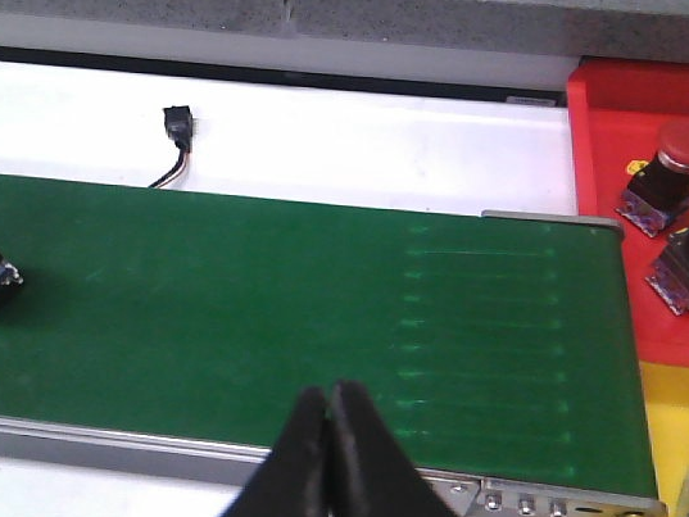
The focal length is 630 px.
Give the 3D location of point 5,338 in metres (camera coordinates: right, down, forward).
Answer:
(-0.175, 0.041, 0.324)

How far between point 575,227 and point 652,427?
0.121 metres

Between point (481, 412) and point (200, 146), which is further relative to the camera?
point (200, 146)

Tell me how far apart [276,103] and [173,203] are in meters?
0.180

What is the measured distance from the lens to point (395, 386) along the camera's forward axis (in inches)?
12.15

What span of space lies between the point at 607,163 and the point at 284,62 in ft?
0.866

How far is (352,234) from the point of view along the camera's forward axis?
1.178 feet

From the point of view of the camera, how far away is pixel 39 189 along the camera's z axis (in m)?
0.378

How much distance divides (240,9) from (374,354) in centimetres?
28.6

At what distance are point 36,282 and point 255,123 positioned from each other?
22.5cm

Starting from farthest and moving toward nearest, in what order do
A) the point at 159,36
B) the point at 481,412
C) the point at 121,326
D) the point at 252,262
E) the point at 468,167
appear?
the point at 159,36 → the point at 468,167 → the point at 252,262 → the point at 121,326 → the point at 481,412

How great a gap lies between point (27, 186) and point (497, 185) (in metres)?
0.315

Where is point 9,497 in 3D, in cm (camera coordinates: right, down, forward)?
(-18.4, 13.1, 34.4)

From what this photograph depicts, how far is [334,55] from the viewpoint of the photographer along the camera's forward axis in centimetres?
50.8

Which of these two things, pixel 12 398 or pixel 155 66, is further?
pixel 155 66

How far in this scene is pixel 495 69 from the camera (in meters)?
0.499

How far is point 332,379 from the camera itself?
1.020ft

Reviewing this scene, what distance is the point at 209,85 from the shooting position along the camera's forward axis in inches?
20.89

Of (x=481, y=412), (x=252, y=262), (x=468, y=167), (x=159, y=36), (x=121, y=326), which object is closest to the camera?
(x=481, y=412)

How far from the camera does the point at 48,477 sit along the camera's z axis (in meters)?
0.350

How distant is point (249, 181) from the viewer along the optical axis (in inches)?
18.60

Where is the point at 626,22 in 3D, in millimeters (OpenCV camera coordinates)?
(188, -158, 432)

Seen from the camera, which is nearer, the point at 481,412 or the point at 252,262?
the point at 481,412
